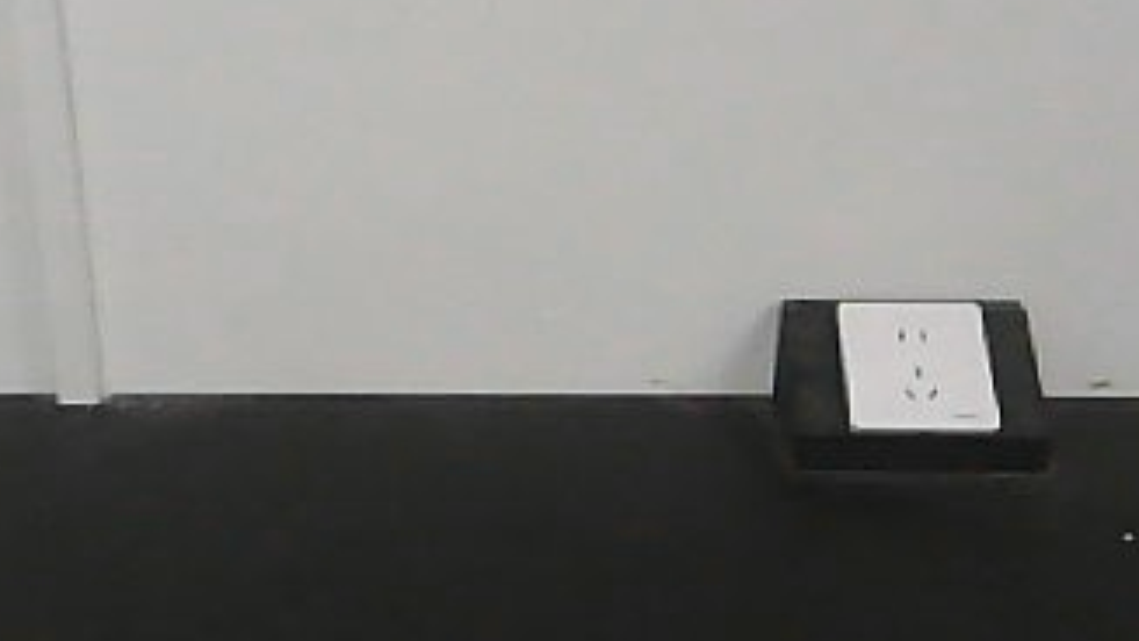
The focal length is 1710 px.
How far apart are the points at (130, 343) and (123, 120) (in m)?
0.148
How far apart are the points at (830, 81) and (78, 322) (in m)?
0.472
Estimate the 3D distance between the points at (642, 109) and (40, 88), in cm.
34.8
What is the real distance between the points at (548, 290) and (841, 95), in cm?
21.0
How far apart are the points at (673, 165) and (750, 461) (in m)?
0.180
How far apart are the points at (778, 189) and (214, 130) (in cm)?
33.5
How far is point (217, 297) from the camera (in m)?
1.050
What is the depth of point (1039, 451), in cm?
99.5
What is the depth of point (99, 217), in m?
1.027
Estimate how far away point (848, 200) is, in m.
1.018
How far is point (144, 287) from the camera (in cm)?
105.1
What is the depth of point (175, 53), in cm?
98.8
